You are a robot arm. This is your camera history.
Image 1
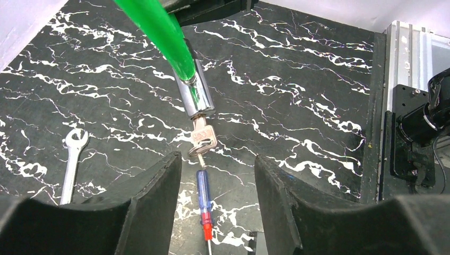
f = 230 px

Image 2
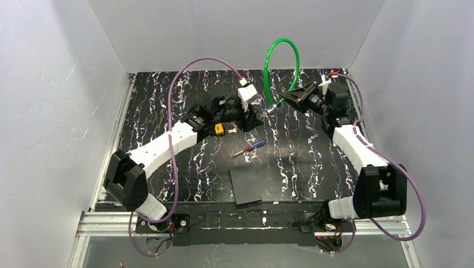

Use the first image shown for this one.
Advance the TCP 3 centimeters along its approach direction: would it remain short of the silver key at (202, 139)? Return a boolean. False
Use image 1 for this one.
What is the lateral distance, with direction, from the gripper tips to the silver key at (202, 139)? Laterally, the silver key at (202, 139) lies away from the gripper tips by 1 centimeter left.
